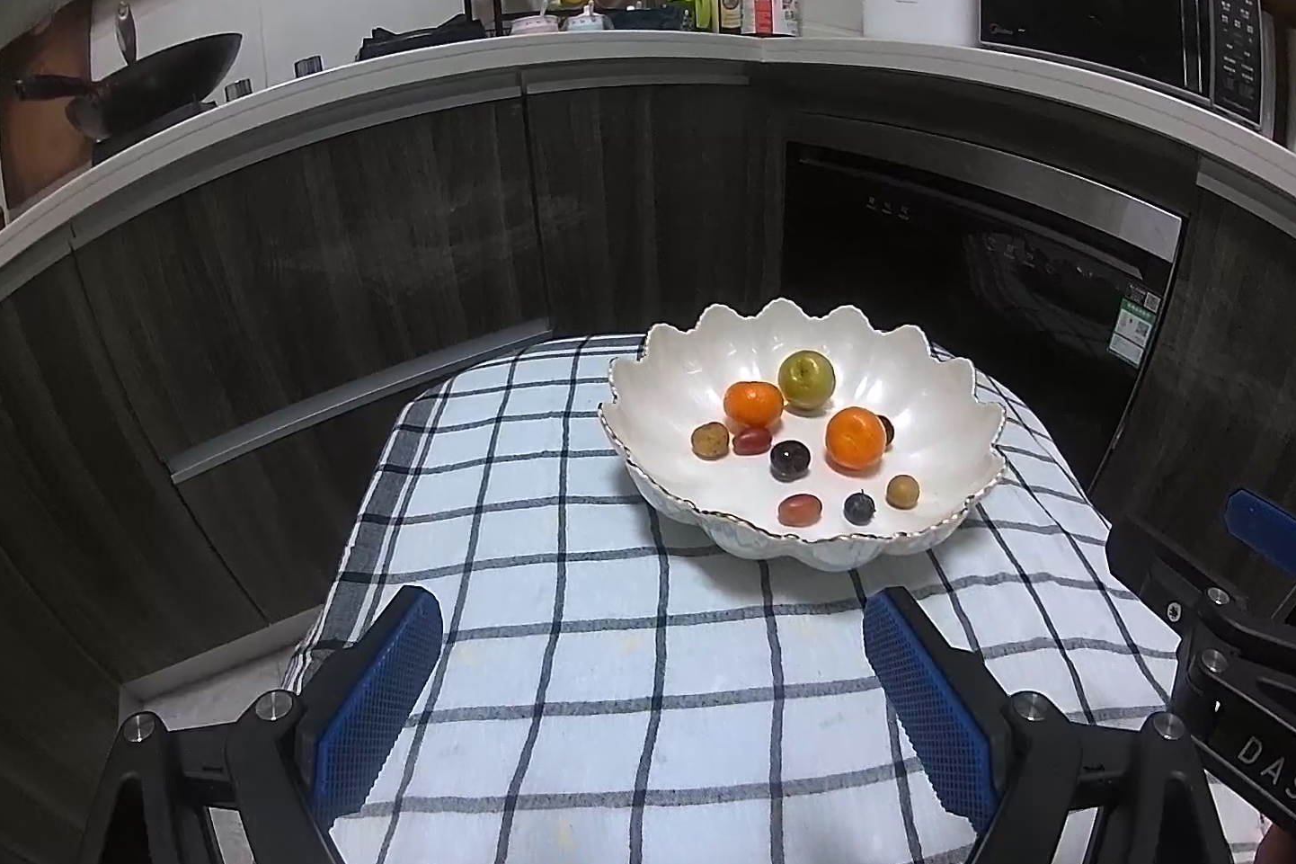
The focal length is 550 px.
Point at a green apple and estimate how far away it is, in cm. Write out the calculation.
Location: (805, 377)
Edge pixels: (806, 350), (806, 410)
Span in the image = 410 − 350 = 60 px
Real span ≈ 4.9 cm
Depth = focal length × real span / span in the image = 550 × 4.9 / 60 = 44.9 cm
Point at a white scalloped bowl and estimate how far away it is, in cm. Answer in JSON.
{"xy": [666, 393], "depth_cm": 43.8}
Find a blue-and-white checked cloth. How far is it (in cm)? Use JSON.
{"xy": [651, 774], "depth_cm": 22.8}
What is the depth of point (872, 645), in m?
0.11
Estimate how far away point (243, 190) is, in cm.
44.0
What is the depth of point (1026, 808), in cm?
4.6
